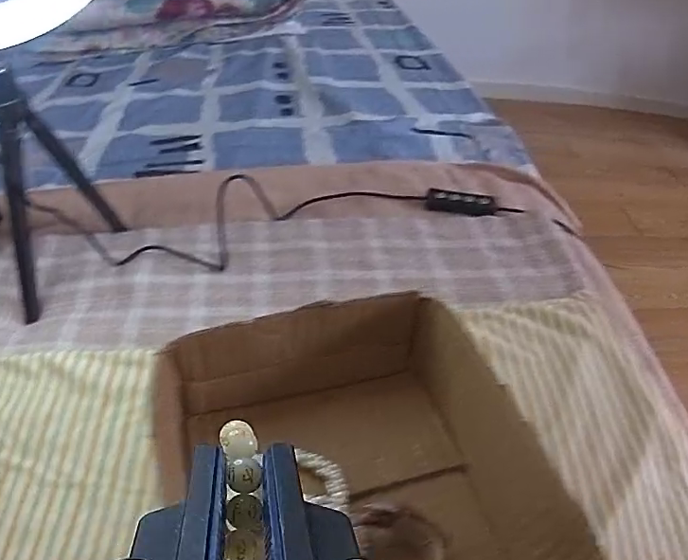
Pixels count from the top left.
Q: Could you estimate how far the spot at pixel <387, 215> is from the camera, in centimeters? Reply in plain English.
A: Roughly 53.3 centimetres from the viewpoint.
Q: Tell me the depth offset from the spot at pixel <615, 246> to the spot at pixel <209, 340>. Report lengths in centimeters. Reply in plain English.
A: Roughly -79.2 centimetres.
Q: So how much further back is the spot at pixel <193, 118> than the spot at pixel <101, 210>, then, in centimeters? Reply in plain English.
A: Approximately 27.6 centimetres.
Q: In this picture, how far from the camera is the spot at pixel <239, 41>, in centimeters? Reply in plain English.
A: Maybe 106.3 centimetres.
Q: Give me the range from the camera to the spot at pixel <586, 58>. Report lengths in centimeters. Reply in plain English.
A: 164.2 centimetres or so.
